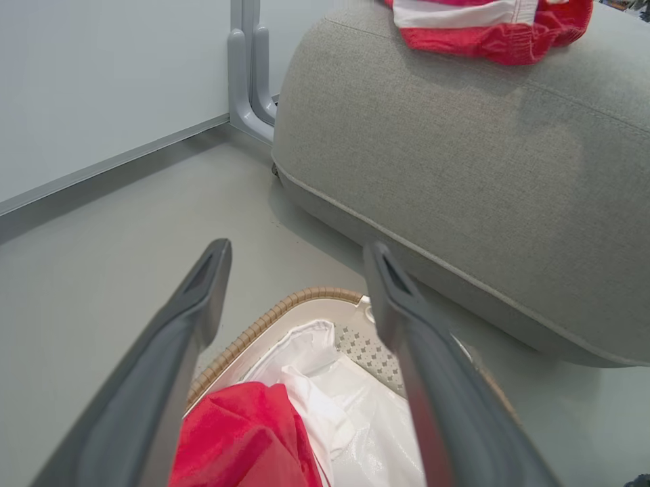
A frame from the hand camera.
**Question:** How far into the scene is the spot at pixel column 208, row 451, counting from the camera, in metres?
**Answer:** 0.208

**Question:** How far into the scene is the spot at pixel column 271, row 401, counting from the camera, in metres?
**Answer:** 0.262

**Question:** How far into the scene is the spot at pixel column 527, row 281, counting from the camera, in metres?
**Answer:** 0.359

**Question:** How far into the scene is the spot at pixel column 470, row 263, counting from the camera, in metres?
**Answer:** 0.386

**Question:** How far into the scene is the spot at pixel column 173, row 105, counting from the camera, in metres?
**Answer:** 0.517

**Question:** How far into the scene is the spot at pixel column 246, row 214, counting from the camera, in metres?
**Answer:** 0.541

